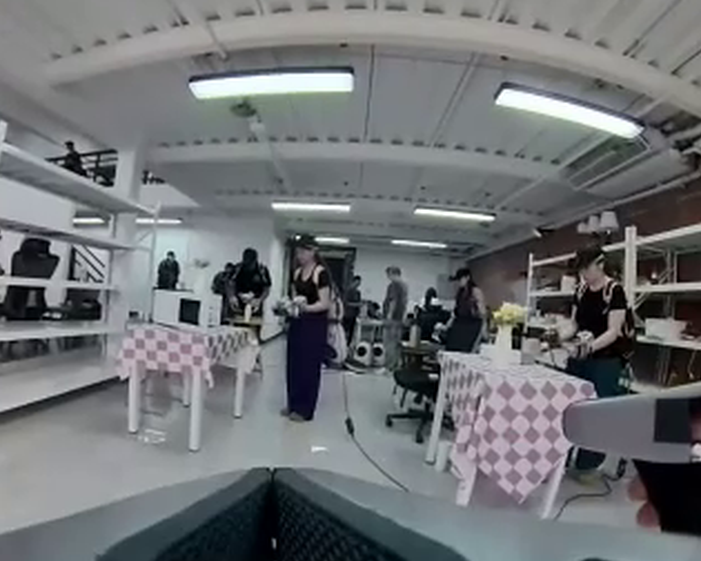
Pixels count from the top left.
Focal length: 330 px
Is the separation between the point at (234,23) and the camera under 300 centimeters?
Yes.
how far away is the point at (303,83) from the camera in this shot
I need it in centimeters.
Around 214.1 centimeters.
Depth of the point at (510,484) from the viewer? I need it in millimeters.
I'd estimate 1444 millimeters.
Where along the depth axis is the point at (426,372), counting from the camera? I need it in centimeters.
Approximately 295.0 centimeters.
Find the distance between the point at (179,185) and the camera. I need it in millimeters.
Maybe 4602 millimeters.
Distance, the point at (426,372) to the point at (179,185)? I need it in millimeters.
Estimated: 4307 millimeters.
